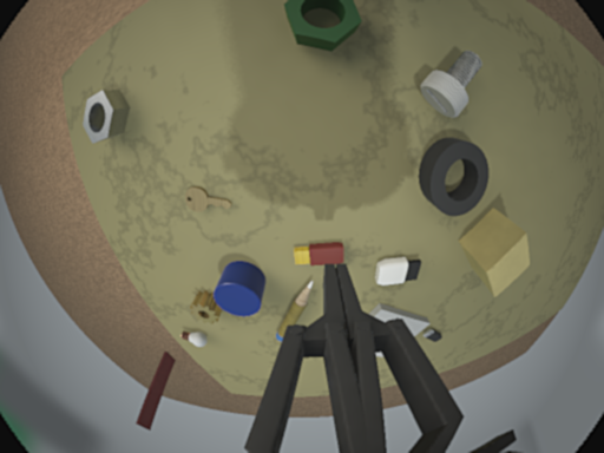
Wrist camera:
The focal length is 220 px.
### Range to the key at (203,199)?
15.4 cm

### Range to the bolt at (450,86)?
8.8 cm

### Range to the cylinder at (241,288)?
15.9 cm

